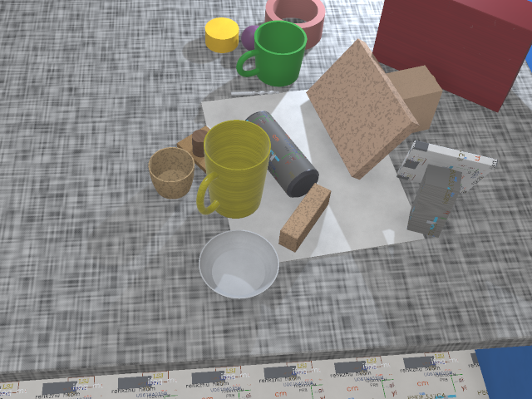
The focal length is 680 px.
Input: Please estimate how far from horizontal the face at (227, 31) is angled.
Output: 0 deg.
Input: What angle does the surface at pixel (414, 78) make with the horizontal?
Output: 0 deg.
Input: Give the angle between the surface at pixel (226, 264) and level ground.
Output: 0 deg.
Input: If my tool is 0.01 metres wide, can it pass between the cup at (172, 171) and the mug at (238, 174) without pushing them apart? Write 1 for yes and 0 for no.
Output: 1
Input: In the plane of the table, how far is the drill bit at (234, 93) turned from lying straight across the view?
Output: 6 deg.
